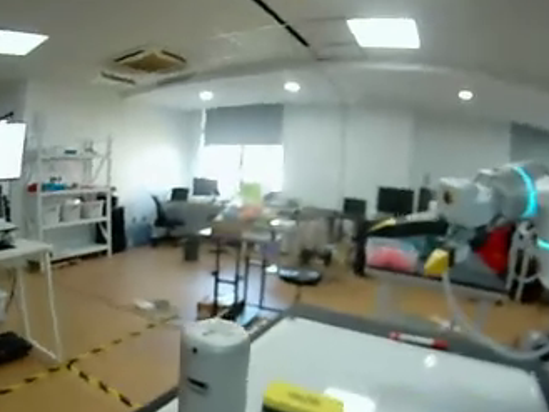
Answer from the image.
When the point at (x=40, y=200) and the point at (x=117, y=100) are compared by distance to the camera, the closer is the point at (x=40, y=200).
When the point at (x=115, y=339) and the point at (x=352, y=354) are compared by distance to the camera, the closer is the point at (x=352, y=354).
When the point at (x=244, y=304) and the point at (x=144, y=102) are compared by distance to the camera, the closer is the point at (x=244, y=304).
